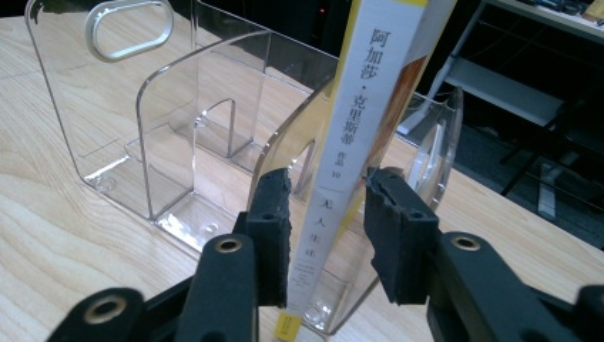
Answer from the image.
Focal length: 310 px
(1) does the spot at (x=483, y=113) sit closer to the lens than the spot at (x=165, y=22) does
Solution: No
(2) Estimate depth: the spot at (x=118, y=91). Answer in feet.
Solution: Roughly 0.8 feet
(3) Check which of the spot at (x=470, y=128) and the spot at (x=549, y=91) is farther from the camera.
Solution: The spot at (x=470, y=128)
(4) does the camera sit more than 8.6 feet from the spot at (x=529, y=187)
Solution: No
